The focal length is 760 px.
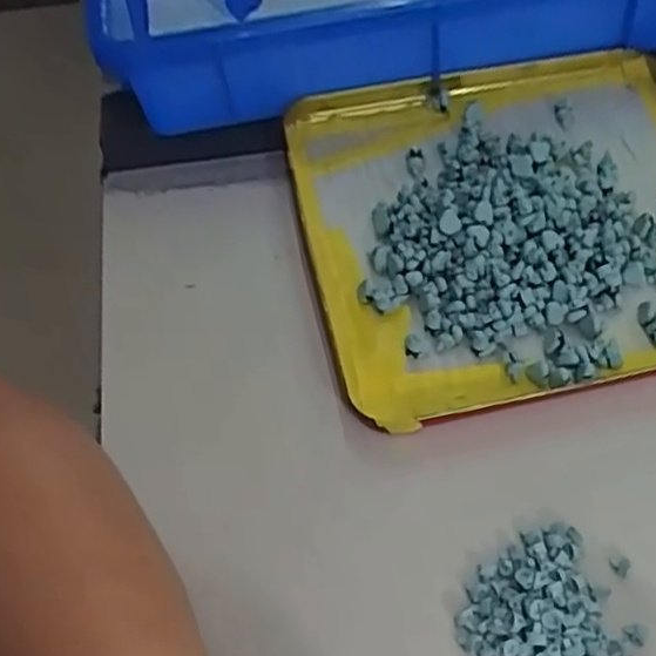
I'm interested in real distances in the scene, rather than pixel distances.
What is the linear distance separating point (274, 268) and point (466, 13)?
0.185 metres

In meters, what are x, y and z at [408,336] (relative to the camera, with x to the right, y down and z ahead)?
(0.041, 0.005, 0.380)

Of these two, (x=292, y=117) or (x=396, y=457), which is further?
(x=292, y=117)

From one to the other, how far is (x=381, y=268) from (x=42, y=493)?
20.3 cm

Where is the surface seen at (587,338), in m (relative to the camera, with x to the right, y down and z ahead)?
(0.128, 0.005, 0.369)

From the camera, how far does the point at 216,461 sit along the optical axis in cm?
37.0

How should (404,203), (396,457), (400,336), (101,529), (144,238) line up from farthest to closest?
(144,238)
(404,203)
(400,336)
(396,457)
(101,529)

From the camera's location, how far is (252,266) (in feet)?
1.496

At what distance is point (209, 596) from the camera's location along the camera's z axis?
32.1 cm

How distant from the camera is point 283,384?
0.387 m

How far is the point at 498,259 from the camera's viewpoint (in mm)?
394

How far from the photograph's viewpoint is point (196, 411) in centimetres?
38.7

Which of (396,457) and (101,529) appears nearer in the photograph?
(101,529)

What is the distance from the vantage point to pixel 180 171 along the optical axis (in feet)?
1.653

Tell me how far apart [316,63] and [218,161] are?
81mm

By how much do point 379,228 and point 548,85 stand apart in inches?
6.73

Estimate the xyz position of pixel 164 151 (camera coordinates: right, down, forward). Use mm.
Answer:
(-95, -103, 522)

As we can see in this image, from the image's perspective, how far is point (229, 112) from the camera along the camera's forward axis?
0.517 m

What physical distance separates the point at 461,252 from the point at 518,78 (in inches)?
6.97

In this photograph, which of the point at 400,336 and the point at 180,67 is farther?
the point at 180,67

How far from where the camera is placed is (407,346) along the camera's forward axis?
378 mm

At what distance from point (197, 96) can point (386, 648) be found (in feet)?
1.138

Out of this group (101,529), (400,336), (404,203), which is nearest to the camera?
(101,529)
